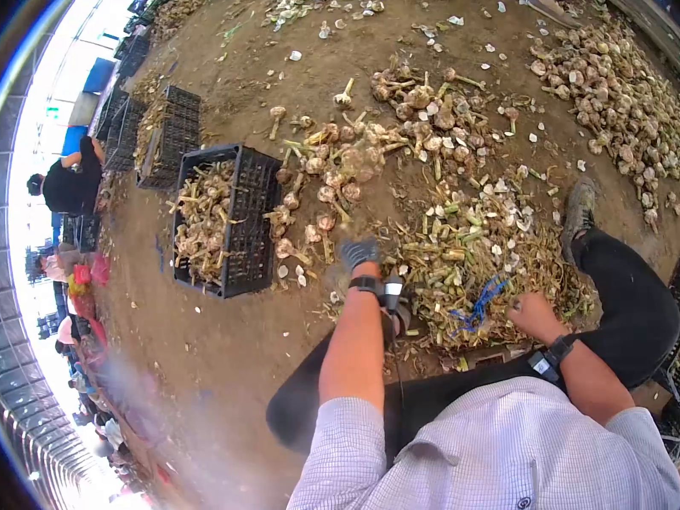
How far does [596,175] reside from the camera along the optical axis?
441 mm

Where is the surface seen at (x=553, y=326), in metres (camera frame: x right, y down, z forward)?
(0.369, 0.122, 0.328)

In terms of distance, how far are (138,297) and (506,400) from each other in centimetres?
174.1

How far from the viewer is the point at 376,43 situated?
2.197 feet

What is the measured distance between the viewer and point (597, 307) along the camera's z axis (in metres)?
0.462

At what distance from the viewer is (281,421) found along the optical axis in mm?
361

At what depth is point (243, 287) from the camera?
2.455 feet

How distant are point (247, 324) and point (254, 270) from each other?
26.8 centimetres

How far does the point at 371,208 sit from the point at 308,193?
20.1 cm

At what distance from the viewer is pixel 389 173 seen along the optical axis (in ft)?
2.240

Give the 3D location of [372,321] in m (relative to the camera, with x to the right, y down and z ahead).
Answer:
(0.053, 0.111, 0.426)

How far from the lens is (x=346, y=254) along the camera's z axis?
55.8cm

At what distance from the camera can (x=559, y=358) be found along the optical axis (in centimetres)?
29.2

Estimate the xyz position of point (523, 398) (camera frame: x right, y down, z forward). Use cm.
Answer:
(24.6, 19.6, 25.0)

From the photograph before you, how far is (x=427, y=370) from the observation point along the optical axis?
690 mm

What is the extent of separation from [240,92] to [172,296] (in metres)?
0.962

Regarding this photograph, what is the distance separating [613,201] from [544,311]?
50.8cm

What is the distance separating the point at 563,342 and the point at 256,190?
82.4 cm
